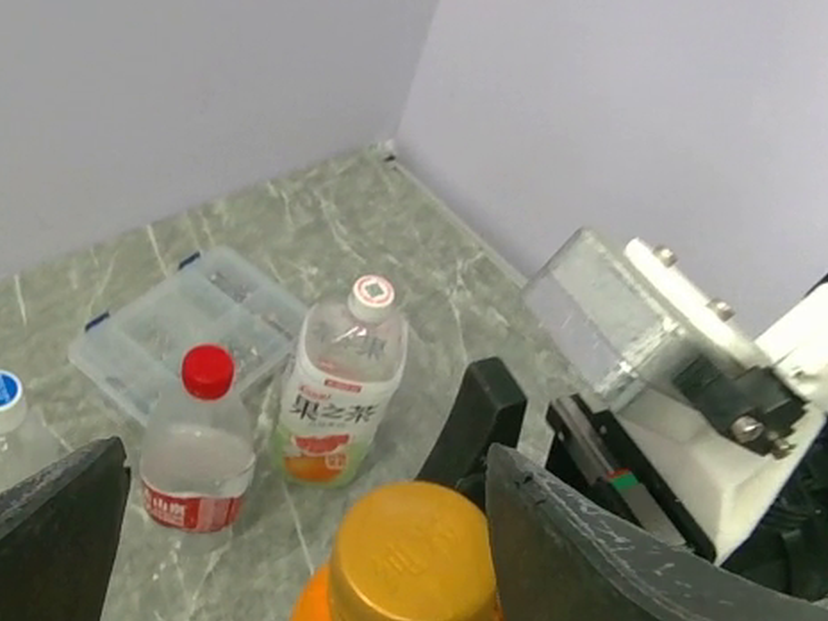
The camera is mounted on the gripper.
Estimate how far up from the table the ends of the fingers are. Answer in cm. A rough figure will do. The fingertips are 48 cm off the table.
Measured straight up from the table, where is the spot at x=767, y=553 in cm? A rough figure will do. The spot at x=767, y=553 is 44 cm above the table.
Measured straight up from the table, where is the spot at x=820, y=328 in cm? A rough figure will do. Measured up from the table, the spot at x=820, y=328 is at 52 cm.
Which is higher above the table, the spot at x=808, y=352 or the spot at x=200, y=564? Of the spot at x=808, y=352 and the spot at x=200, y=564, the spot at x=808, y=352 is higher.
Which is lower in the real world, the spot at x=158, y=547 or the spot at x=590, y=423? Of the spot at x=158, y=547 and the spot at x=590, y=423, the spot at x=158, y=547 is lower.
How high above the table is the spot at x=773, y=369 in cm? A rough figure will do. The spot at x=773, y=369 is 51 cm above the table.
